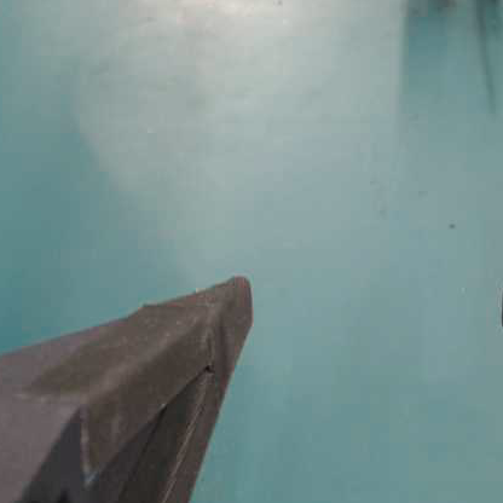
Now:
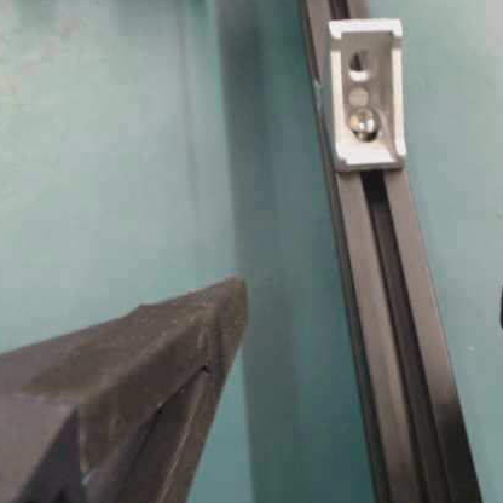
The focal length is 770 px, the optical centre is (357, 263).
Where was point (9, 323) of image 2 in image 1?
[486, 231]
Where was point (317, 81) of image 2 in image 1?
out of view
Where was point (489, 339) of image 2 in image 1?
out of view
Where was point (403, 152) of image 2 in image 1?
out of view
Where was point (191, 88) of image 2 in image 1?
out of view
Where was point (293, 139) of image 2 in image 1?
out of view
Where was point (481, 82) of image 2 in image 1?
out of view
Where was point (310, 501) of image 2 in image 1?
out of view
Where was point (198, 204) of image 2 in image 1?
out of view
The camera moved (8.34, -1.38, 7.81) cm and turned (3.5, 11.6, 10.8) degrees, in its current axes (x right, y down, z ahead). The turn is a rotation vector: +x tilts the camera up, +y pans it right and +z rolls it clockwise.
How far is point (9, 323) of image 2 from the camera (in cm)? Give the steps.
In image 1: (486, 231)
Lens distortion: small
With the camera's turn undone = (486, 231) rotated by (-3.5, -11.6, -10.8) degrees = (326, 269)
Shift in x = 326 - 9 = 317 px
Pixels from centre = 326 - 357 = -31 px
Depth = (focal length * move right - pixels from centre * move ahead) / shift = (770 * 8.34 - (-31) * 7.81) / 317 = (6421.8 - (-242.11)) / 317 = 6663.91 / 317 = 21.0 cm
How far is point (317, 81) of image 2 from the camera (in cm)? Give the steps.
In image 1: out of view, so can't triangulate
Estimated depth ~ 22.7 cm
